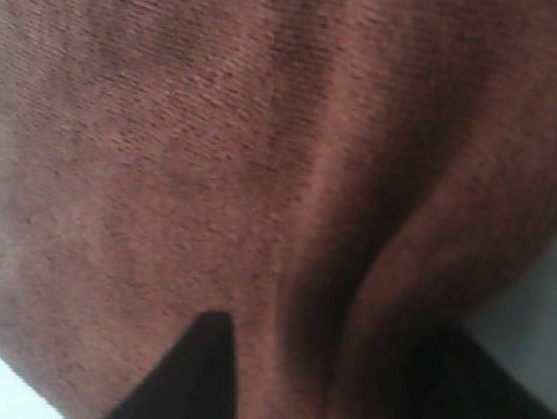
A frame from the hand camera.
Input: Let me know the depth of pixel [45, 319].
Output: 19.6 centimeters
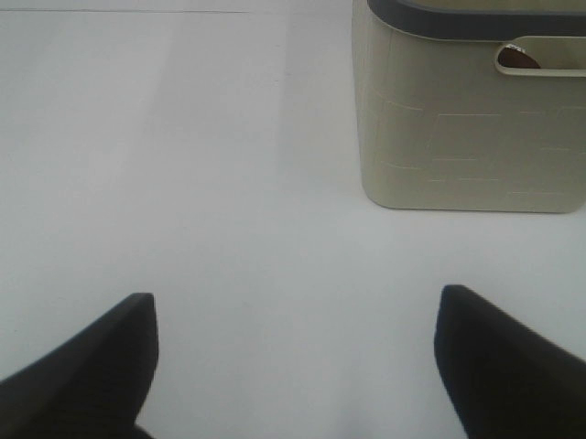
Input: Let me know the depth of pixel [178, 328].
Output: 37.1 centimeters
